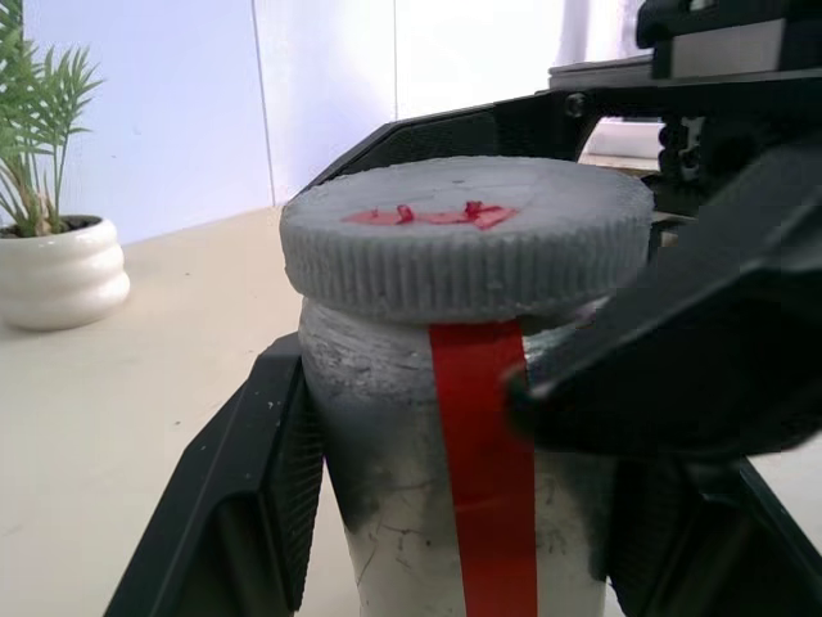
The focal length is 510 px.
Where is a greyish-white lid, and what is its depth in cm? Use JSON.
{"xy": [569, 243], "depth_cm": 5.6}
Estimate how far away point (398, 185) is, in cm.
7.5
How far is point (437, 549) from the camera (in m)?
0.067
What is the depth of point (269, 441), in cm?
6.2
